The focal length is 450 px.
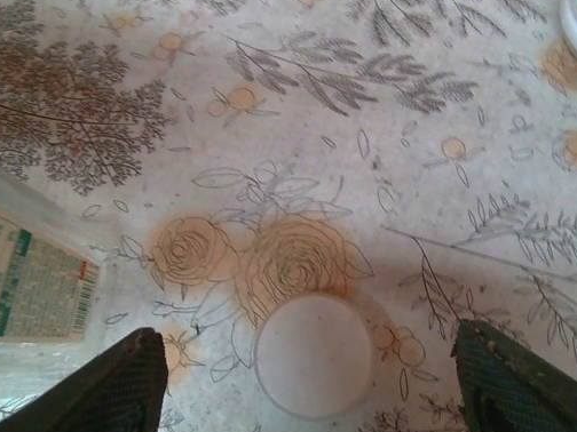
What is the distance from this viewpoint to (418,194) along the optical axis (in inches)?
6.51

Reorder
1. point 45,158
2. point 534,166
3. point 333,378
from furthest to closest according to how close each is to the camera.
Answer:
point 45,158 → point 534,166 → point 333,378

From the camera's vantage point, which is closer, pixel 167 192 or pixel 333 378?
pixel 333 378

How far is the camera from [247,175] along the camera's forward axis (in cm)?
17.6

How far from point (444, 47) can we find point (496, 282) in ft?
0.328

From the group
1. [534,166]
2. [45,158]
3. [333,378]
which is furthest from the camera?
[45,158]

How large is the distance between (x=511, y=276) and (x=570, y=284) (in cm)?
2.0

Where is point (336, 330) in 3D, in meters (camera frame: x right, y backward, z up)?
(0.015, -0.146, -0.037)

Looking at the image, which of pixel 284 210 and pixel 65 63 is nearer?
pixel 284 210

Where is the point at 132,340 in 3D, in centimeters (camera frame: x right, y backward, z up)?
(-2.9, -8.5, -2.3)

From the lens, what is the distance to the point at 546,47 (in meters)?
0.178

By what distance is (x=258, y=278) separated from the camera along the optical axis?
6.42 inches

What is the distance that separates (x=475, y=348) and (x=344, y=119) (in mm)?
115

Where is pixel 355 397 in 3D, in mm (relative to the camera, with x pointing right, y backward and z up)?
(21, -138, -55)

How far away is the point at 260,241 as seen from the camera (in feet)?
0.549

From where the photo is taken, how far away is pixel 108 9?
213mm

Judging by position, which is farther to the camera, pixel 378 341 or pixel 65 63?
pixel 65 63

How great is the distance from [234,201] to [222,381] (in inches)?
2.54

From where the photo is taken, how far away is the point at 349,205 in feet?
0.549

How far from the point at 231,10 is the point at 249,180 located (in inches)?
3.41

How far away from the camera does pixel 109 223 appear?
0.581ft

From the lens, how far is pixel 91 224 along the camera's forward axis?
178 mm

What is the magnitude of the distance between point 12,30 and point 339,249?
0.192 metres
